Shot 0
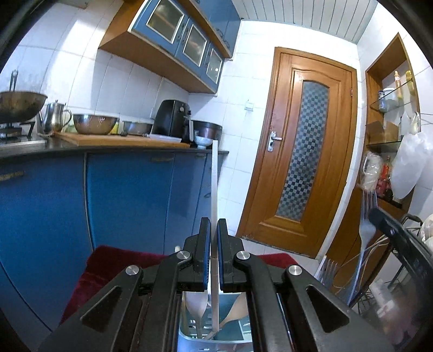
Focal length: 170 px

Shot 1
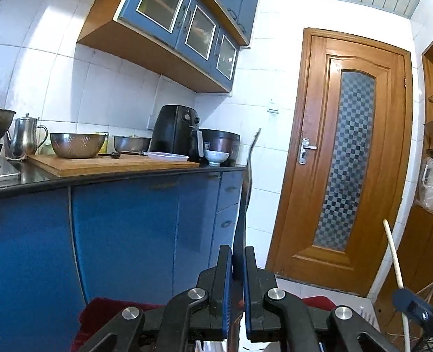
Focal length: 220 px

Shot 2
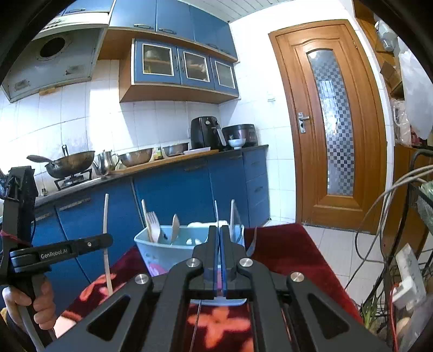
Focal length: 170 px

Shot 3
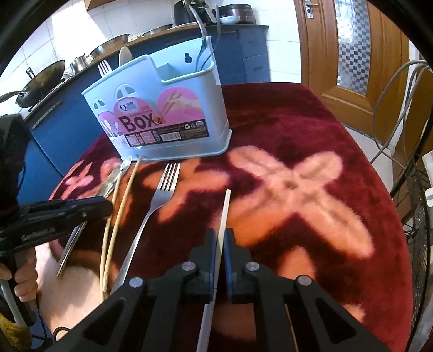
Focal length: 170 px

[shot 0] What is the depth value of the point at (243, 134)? 1445mm
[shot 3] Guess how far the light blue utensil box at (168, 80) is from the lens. 147mm
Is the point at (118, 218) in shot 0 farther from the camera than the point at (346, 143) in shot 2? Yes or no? no
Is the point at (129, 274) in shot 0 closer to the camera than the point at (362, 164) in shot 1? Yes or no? yes
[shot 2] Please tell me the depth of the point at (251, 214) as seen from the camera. 1424mm
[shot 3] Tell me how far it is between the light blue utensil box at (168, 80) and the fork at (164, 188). 114mm
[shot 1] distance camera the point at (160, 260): 791mm
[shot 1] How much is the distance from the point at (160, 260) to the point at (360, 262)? 1343mm
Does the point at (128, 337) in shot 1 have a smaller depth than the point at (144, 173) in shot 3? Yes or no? yes
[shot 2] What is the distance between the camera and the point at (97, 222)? 554mm
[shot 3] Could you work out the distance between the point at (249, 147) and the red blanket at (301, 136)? 77mm
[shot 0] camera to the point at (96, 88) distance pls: 662mm
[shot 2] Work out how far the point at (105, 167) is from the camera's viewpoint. 880mm
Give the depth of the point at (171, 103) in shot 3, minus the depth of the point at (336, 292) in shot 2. -36mm
